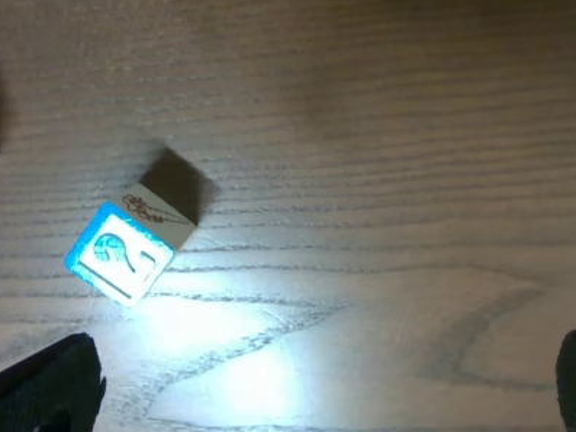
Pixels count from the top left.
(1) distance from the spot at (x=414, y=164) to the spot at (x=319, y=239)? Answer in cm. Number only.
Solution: 4.8
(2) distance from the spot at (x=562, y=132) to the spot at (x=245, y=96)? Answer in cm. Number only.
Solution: 12.3
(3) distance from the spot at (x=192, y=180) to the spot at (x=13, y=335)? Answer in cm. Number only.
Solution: 10.5
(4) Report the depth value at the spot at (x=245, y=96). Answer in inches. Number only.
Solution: 7.0
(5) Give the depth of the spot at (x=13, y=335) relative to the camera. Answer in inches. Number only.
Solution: 8.3
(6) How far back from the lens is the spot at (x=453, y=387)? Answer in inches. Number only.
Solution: 8.1
